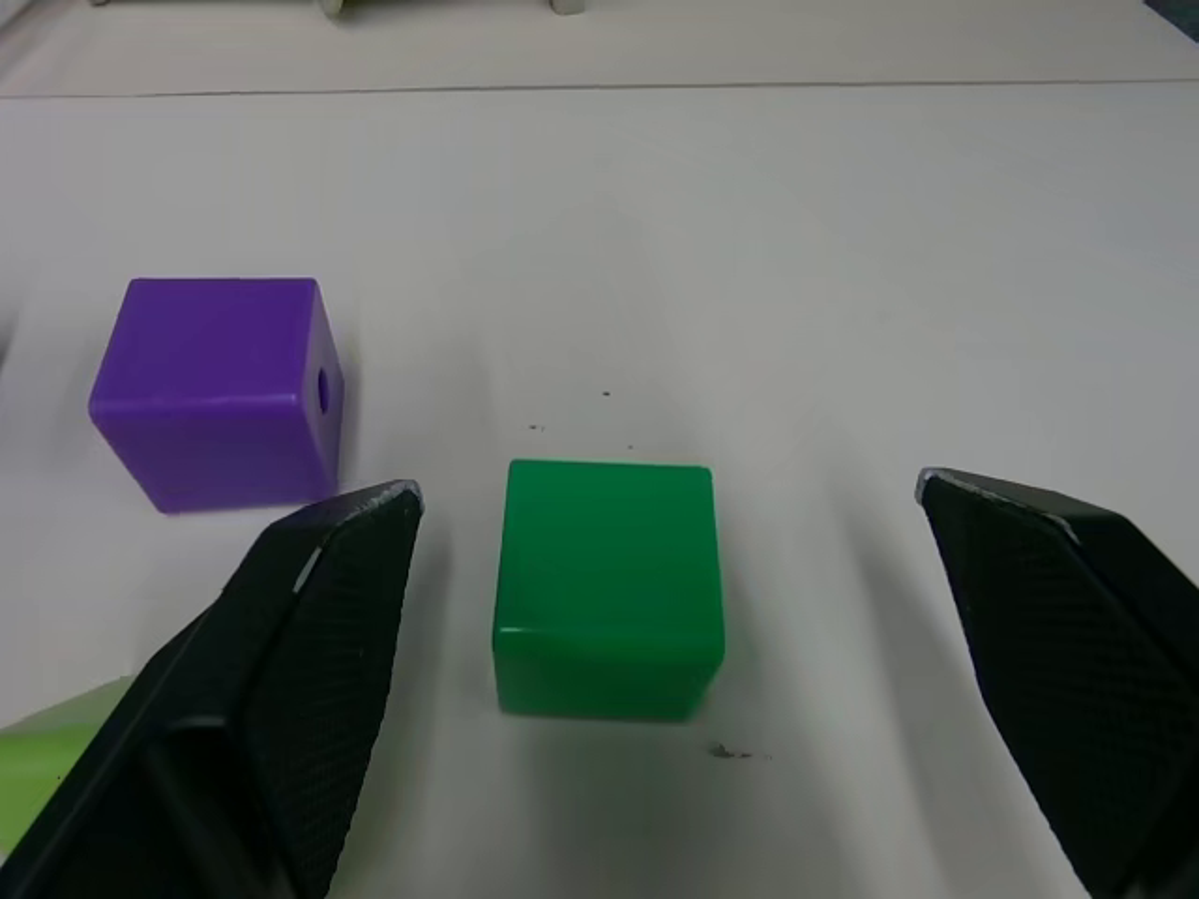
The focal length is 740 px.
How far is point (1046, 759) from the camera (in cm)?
7.6
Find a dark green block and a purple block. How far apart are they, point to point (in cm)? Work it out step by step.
Dark green block: at (611, 583), depth ≈ 9.9 cm
Purple block: at (216, 394), depth ≈ 11.3 cm
Offset in the image plane ≈ 6.6 cm
Depth offset = 11.3 − 9.9 = 1.4 cm
Total distance = √(offset in the image plane² + depth offset²) = √(6.6² + 1.4²) = 6.7 cm
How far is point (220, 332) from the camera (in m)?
0.120
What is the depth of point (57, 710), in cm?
8.9
